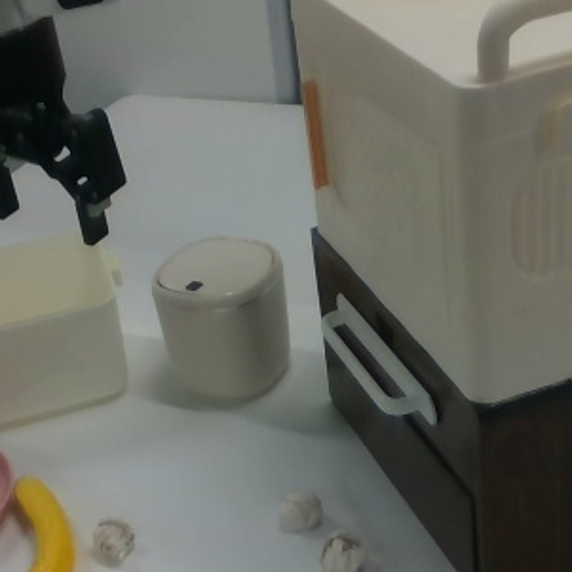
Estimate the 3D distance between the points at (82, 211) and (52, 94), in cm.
8.7
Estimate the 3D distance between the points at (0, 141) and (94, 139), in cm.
8.6
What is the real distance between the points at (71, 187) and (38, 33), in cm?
10.9
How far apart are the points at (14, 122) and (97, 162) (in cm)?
7.2
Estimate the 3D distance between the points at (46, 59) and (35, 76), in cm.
1.4
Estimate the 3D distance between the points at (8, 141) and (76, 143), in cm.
7.1
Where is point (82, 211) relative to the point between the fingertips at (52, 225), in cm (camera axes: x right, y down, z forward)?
3.1, -0.4, -4.9
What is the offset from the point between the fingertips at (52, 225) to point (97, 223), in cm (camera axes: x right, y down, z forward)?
4.1, 0.4, -4.3
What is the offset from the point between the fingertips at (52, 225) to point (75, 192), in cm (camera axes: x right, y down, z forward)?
2.7, -1.6, -5.9
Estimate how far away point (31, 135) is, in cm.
80.9
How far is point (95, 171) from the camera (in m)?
0.799
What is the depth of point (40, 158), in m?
0.814
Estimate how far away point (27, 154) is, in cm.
83.0
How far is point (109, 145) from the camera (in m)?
0.805
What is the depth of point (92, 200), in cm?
82.6
